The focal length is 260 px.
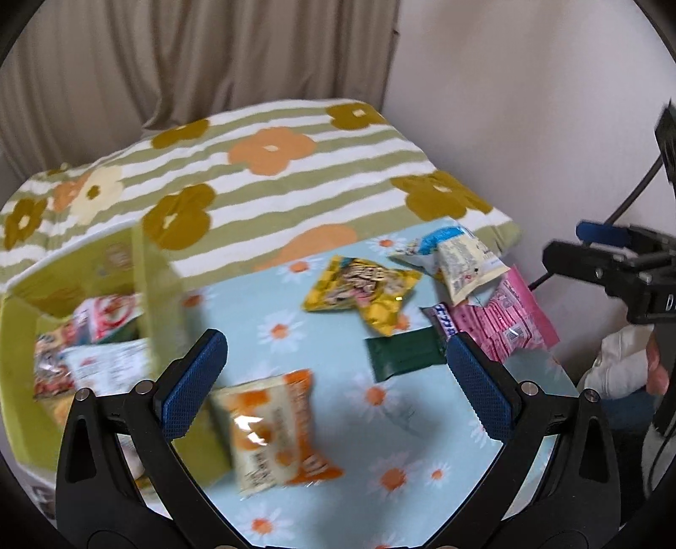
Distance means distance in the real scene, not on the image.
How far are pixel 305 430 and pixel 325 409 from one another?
1.78 inches

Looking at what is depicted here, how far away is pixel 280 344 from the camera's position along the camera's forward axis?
27.7 centimetres

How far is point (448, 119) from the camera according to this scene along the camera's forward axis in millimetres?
841

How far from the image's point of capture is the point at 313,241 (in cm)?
54.4

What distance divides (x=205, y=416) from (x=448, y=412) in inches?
10.20

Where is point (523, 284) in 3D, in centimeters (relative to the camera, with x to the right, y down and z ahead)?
(23.4, 3.3, 26.9)

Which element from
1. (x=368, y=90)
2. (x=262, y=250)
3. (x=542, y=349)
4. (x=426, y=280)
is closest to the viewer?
(x=542, y=349)

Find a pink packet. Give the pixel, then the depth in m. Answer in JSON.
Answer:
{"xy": [502, 321], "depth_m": 0.243}

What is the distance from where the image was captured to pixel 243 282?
0.329 m

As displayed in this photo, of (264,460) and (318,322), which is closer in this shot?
(264,460)

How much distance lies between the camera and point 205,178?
696 mm

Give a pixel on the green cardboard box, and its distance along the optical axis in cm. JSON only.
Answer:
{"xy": [161, 296], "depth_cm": 20.2}

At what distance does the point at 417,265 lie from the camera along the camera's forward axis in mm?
327

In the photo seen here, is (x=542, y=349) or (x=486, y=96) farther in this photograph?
(x=486, y=96)

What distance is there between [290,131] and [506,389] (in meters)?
0.964

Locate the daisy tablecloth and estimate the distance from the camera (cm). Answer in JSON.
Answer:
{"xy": [405, 430], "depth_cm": 22.8}

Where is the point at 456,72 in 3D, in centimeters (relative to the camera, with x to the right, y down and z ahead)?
(42.9, -67.8, 69.6)

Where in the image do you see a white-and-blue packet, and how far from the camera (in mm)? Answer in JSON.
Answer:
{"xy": [456, 262], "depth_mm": 273}

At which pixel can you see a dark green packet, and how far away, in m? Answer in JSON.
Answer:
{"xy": [404, 352], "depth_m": 0.278}

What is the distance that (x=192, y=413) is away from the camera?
0.222 feet

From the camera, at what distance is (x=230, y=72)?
2.963 ft

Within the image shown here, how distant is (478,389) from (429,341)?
225 mm

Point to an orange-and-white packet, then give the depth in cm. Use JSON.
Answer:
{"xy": [274, 427], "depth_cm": 18.4}
